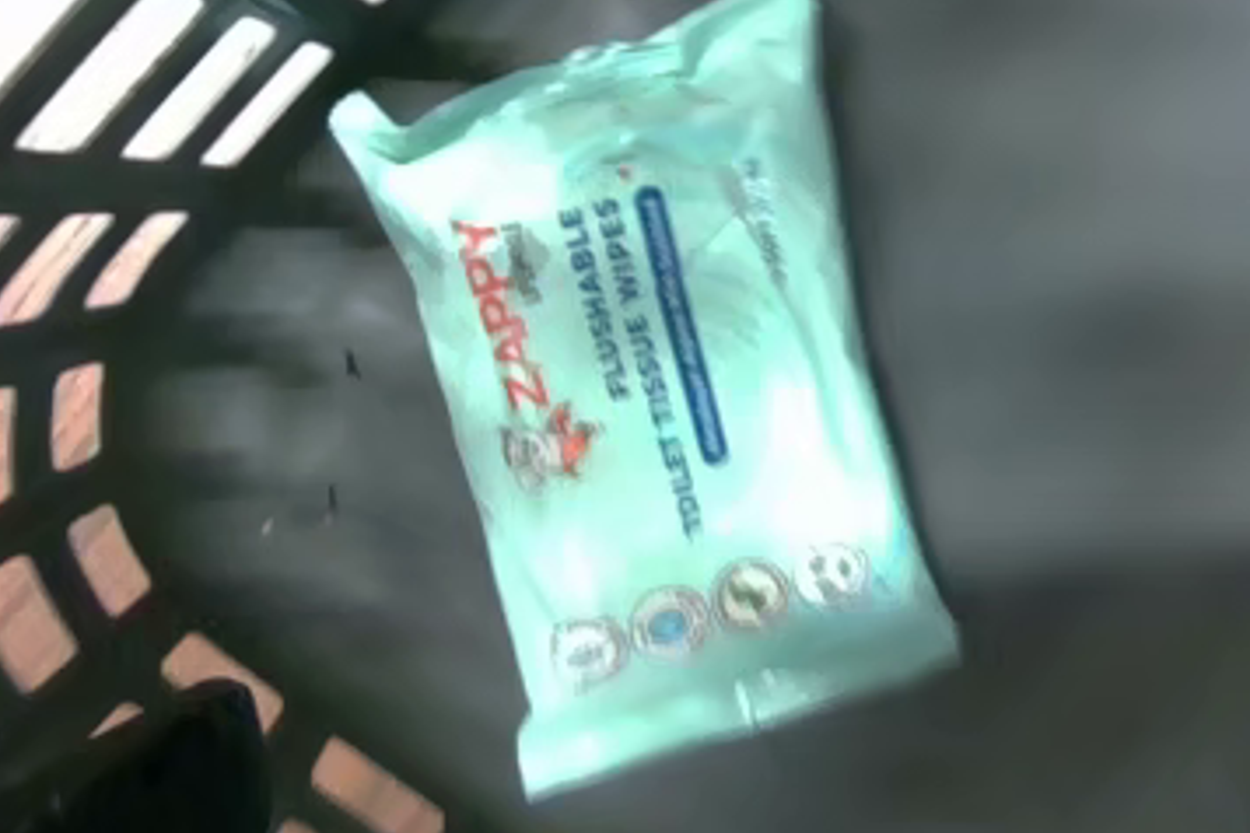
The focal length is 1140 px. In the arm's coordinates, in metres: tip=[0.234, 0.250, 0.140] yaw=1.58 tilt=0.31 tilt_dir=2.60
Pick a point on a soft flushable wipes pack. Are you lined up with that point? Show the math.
Soft flushable wipes pack: at (603, 194)
Going straight down, the gripper lands at: (691, 423)
Error right in the picture ≈ -0.014 m
Error up in the picture ≈ 0.039 m
Picture right, in the arm's axes = (cos(yaw), sin(yaw)) = (cos(1.58), sin(1.58)) = (-0.009, 1.000)
Picture up, in the arm's axes = (-sin(yaw), cos(yaw)) = (-1.000, -0.009)
Move = error right * picture right + error up * picture up = -0.014 * (-0.009, 1.000) + 0.039 * (-1.000, -0.009) = (-0.039, -0.014) m
Goal = tip + move = (0.234, 0.250) + (-0.039, -0.014) = (0.195, 0.236) m
Distance to move = sqrt((-0.039)^2 + (-0.014)^2) = 0.041 m
Lined up (within 0.02 m)? 0.041 >= 0.02, so no
